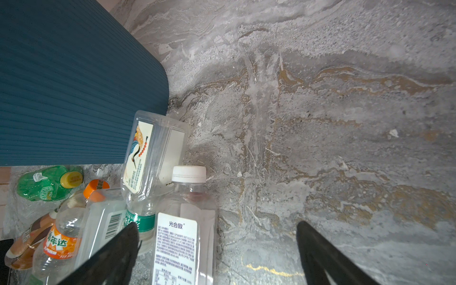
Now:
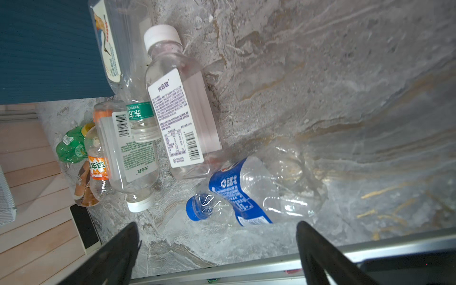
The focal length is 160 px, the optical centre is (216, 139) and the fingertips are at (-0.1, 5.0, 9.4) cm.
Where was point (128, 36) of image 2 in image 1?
[160, 160]
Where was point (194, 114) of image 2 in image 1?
[197, 274]
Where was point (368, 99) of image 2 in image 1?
out of view
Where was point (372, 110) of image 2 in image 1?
out of view
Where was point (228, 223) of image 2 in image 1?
out of view
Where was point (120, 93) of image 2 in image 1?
[128, 201]
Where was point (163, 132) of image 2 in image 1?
[156, 265]
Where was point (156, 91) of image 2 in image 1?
[166, 222]
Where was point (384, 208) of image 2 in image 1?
out of view
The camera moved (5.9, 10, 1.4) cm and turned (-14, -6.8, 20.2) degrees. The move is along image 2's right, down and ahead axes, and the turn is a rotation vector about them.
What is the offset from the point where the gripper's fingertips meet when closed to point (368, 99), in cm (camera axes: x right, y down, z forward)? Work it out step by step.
Match in image 1: out of view, so can't triangulate
Estimated depth ≈ 11.9 cm
Right of the camera = (x − centre x) × depth / focal length = (368 − 216) × 11.9 / 160 = 11.3 cm
Down from the camera = (y − centre y) × depth / focal length = (99 − 139) × 11.9 / 160 = -3.0 cm
From the fingertips = (right, down, depth) − fingertips = (11.3, -3.0, 11.9) − (-0.1, 5.0, 9.4) = (11.4, -8.0, 2.5) cm
Between the fingers? no
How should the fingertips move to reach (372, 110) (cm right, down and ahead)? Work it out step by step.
Match in image 1: out of view, so can't triangulate
Estimated depth ≈ 11.9 cm
Right of the camera = (x − centre x) × depth / focal length = (372 − 216) × 11.9 / 160 = 11.6 cm
Down from the camera = (y − centre y) × depth / focal length = (110 − 139) × 11.9 / 160 = -2.2 cm
From the fingertips = (right, down, depth) − fingertips = (11.6, -2.2, 11.9) − (-0.1, 5.0, 9.4) = (11.7, -7.2, 2.5) cm
Between the fingers? no
